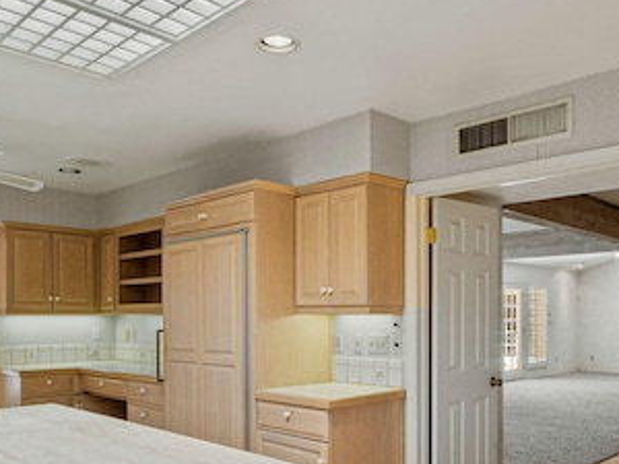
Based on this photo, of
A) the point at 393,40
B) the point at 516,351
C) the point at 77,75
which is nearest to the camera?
the point at 393,40

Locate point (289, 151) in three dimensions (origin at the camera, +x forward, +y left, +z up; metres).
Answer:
(4.18, 0.12, 0.52)

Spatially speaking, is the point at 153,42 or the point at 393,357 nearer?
the point at 153,42

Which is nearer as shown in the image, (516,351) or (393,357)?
(393,357)

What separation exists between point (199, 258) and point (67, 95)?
4.12 ft

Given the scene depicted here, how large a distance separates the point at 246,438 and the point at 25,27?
7.95 ft

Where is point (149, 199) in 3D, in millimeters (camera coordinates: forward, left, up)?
(5623, 1382, 270)

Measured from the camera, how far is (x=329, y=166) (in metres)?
3.87

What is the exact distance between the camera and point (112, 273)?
19.9ft

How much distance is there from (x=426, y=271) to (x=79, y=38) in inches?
85.3

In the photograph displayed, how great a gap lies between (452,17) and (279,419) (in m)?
2.29

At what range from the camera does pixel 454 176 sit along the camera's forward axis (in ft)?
11.7

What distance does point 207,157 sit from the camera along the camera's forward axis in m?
4.85

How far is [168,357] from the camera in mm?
4445

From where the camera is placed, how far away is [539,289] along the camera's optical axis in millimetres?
13110

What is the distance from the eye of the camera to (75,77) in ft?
10.8

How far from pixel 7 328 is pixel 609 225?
235 inches

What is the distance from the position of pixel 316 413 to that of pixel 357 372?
2.26 ft

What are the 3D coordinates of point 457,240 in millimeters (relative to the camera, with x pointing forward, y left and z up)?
(3856, -930, -59)

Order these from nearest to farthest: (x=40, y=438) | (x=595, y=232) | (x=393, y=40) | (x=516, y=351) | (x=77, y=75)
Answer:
1. (x=40, y=438)
2. (x=393, y=40)
3. (x=77, y=75)
4. (x=595, y=232)
5. (x=516, y=351)

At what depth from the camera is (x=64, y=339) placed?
6.47 m

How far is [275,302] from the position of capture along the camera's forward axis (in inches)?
151

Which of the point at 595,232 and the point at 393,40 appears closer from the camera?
the point at 393,40
